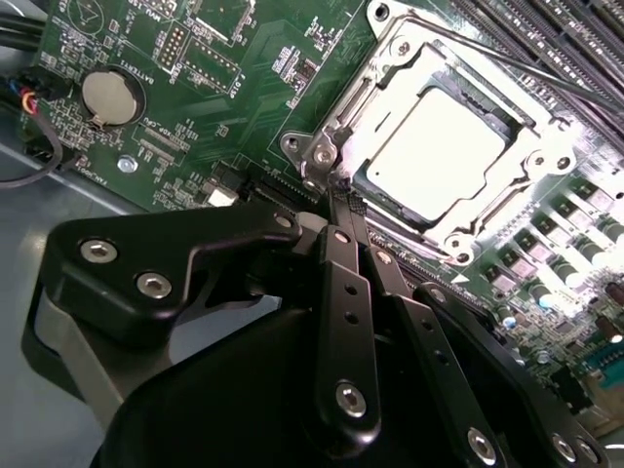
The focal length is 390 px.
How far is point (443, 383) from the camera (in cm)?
7.5
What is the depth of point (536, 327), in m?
0.20
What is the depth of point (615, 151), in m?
0.15
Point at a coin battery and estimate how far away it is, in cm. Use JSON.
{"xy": [111, 96], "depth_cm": 14.2}
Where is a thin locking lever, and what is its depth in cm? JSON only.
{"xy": [542, 73], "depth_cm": 13.7}
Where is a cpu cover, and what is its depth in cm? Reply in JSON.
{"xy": [410, 73], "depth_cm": 13.4}
